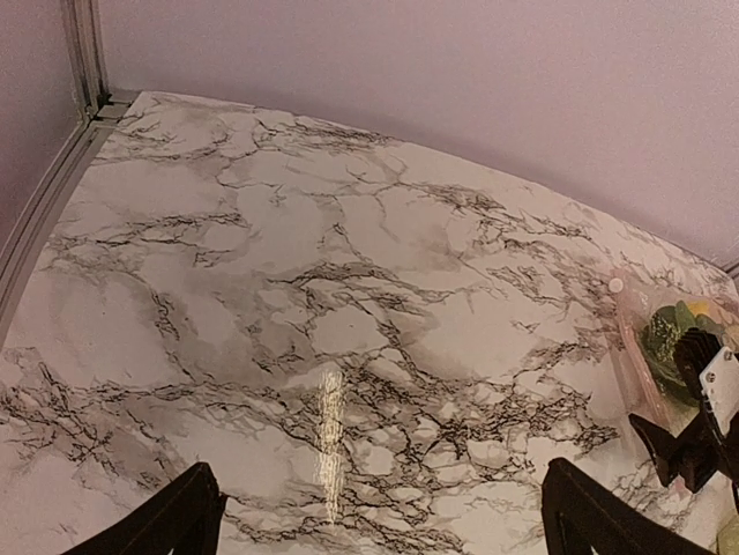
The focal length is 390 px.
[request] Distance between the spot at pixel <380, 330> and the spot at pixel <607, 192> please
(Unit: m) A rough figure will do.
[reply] Approx. 0.43 m.
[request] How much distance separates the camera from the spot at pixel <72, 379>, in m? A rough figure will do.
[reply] Approx. 0.21 m.
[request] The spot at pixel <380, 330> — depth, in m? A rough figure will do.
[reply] Approx. 0.30 m.
